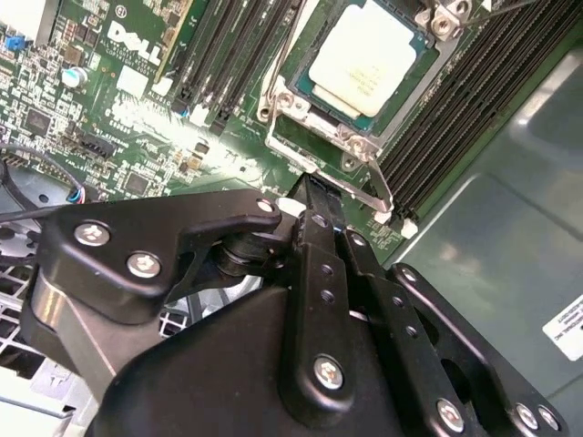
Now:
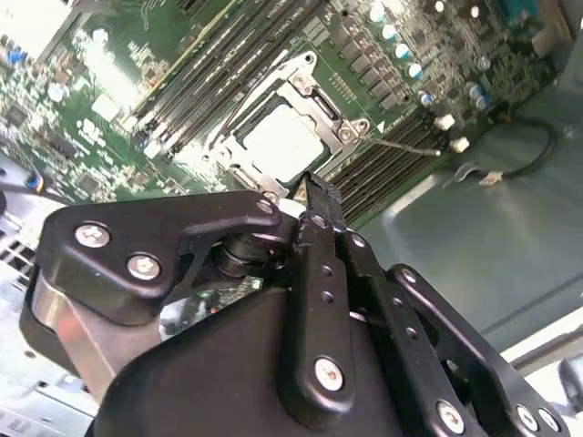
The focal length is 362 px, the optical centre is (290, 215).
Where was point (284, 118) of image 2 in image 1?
[355, 26]
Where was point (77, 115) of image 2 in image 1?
[103, 101]
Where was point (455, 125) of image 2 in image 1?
out of view
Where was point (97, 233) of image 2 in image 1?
on the gripper
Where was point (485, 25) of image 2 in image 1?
out of view
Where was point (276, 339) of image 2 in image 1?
on the gripper
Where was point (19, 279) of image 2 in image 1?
hidden
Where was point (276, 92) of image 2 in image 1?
out of view
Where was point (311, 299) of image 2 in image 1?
on the gripper
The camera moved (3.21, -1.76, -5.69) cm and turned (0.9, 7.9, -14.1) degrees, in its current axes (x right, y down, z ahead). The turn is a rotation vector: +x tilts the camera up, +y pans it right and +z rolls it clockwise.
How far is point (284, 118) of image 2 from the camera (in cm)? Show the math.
In image 1: (355, 26)
Lens distortion: small
Without the rotation = (355, 26) rotated by (-0.9, -7.9, 14.1) degrees = (346, 52)
Disparity in y = 52 - 118 = -66 px
Pixels from centre = 52 - 215 = -163 px
Depth = (focal length * move down - pixels from centre * move ahead) / disparity = (362 * (-1.76) - (-163) * (-5.69)) / (-66) = (-637.12 - 927.47) / (-66) = -1564.59 / (-66) = 23.7 cm
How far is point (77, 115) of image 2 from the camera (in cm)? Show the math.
In image 1: (103, 101)
Lens distortion: small
Without the rotation = (103, 101) rotated by (-0.9, -7.9, 14.1) degrees = (73, 47)
Disparity in y = 47 - 115 = -68 px
Pixels from centre = 47 - 215 = -168 px
Depth = (focal length * move down - pixels from centre * move ahead) / disparity = (362 * (-1.76) - (-168) * (-5.69)) / (-68) = (-637.12 - 955.92) / (-68) = -1593.04 / (-68) = 23.4 cm
